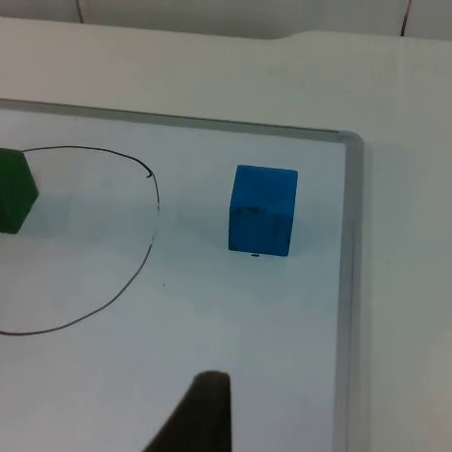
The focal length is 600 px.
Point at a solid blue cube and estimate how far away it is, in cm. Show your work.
Pixel: (263, 210)
Edges: (256, 255), (266, 168)
Size in the image = sqrt((266 - 256)**2 + (255 - 168)**2) = 88 px
Physical size ~ 7.1 cm
Distance from the camera = focal length * physical size / size in the image = 600 * 7.1 / 88 = 48.4 cm
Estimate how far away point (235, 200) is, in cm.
44.8
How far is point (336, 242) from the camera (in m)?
0.49
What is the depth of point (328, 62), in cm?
67.1
